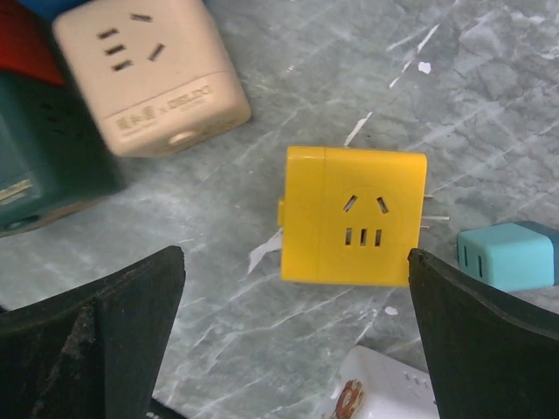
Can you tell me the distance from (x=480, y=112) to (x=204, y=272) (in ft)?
0.600

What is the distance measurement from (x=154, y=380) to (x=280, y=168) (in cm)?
12.4

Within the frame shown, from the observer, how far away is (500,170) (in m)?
0.209

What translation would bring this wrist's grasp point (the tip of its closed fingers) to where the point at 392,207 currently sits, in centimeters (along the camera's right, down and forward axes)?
(4.1, -1.9, 0.7)

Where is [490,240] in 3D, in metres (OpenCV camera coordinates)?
(0.109, 0.016, 0.188)

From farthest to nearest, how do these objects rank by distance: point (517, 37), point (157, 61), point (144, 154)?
point (517, 37)
point (144, 154)
point (157, 61)

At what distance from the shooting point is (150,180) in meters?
0.217

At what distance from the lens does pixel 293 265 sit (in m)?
0.162

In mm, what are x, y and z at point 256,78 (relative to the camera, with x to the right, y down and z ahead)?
(-12, -71, 205)

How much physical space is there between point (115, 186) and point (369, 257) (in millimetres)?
139

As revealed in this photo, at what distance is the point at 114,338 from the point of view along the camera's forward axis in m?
0.101

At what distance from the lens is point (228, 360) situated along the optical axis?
9.33 inches

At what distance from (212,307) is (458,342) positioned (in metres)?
0.163

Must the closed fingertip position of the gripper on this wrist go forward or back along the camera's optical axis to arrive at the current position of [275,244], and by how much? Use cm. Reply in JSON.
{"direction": "forward", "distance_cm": 7.3}

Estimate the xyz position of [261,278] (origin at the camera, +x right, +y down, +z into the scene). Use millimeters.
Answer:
(-10, 40, 226)

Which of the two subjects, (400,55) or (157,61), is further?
(400,55)

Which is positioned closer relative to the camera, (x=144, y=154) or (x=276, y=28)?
(x=144, y=154)

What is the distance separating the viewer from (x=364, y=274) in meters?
0.162

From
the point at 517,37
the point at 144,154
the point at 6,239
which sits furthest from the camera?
the point at 6,239

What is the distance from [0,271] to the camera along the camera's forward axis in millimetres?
231

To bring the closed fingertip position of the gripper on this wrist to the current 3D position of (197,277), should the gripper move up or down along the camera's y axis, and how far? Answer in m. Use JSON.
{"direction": "down", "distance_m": 0.022}

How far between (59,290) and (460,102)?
0.255m

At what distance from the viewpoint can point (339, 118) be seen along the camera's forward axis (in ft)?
0.679

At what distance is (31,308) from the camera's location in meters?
0.090

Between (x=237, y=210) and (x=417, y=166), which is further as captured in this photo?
(x=237, y=210)

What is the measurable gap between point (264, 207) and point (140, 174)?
0.234 feet

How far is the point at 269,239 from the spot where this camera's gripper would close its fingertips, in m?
0.073
